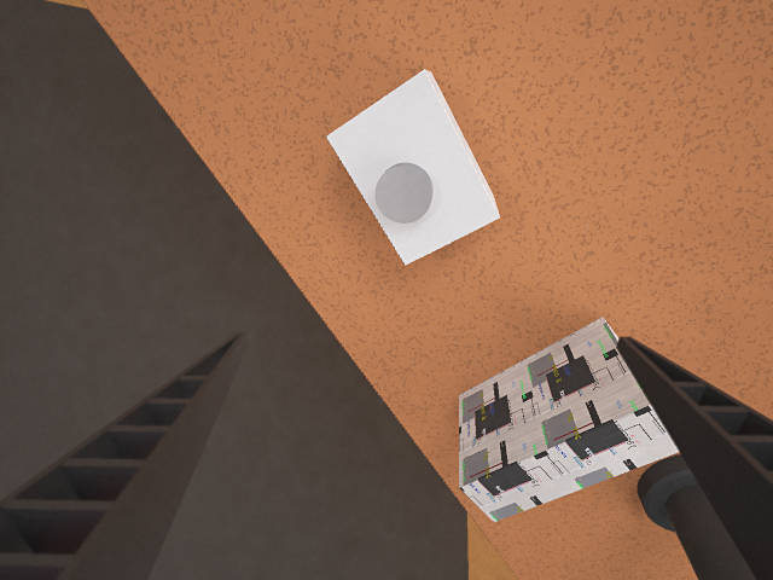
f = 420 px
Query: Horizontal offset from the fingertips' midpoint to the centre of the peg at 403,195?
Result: About 2.7 cm.
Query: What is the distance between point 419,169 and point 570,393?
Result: About 19.3 cm.
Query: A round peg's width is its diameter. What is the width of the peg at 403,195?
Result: About 3.4 cm.
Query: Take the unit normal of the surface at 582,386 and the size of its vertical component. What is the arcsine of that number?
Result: About 0 degrees.
